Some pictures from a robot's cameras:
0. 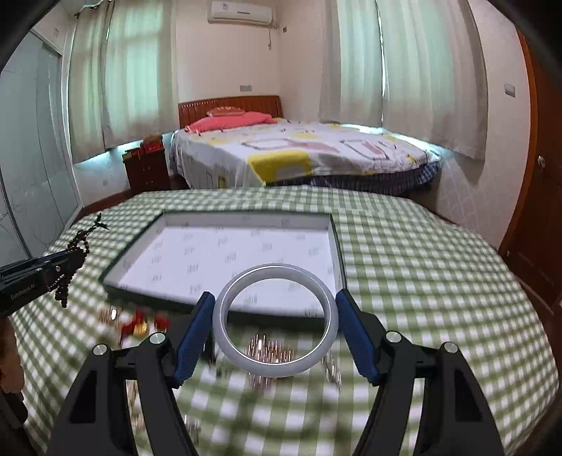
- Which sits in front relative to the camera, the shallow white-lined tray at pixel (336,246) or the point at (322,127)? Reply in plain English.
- Looking at the shallow white-lined tray at pixel (336,246) and the point at (322,127), what sits nearer the lens is the shallow white-lined tray at pixel (336,246).
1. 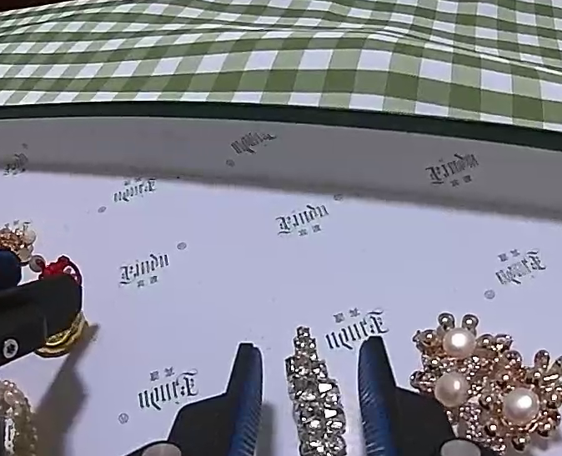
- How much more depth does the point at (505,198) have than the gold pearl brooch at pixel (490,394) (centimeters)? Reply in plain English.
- The depth gap between the gold pearl brooch at pixel (490,394) and the farther point at (505,198) is 5.0 centimeters.
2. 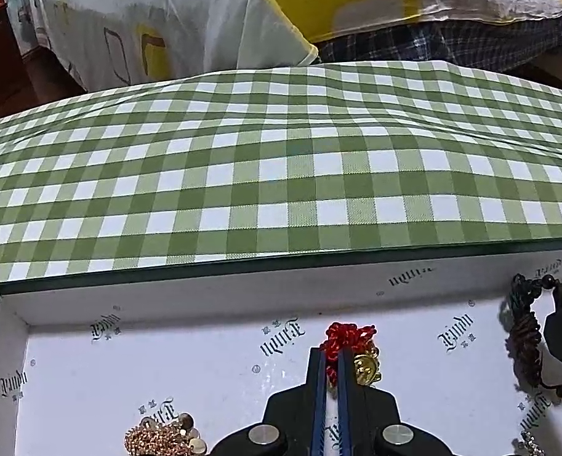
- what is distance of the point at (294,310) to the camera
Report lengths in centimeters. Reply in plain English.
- Along the camera's viewing axis, the point at (294,310) is 14.5 centimeters out.
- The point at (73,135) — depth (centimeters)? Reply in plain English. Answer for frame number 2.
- The scene depth at the point at (73,135) is 24.2 centimeters.
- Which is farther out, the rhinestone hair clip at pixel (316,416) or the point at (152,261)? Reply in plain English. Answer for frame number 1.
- From the camera's viewpoint, the farther of the rhinestone hair clip at pixel (316,416) and the point at (152,261) is the point at (152,261).
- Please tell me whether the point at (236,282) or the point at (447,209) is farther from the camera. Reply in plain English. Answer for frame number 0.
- Ranking the point at (236,282) and the point at (447,209) by depth, the farther comes out as the point at (447,209).
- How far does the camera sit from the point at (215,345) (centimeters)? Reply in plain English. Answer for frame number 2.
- The scene depth at the point at (215,345) is 14.1 centimeters.
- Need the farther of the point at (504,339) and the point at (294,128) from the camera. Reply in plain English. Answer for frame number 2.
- Depth comparison of the point at (504,339) and the point at (294,128): the farther is the point at (294,128).
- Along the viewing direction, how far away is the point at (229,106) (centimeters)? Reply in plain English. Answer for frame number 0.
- From the lens, the point at (229,106) is about 223.0 centimeters away.
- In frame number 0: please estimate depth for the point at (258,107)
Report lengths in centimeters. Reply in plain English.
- The distance between the lens and the point at (258,107) is 242.2 centimeters.
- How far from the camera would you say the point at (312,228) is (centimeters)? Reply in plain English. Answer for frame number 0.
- From where the picture was taken, the point at (312,228) is about 36.9 centimeters away.
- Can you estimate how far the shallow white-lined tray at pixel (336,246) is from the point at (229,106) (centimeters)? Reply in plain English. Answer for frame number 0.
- distance from the point at (229,106) to the shallow white-lined tray at pixel (336,246) is roughly 263.5 centimeters
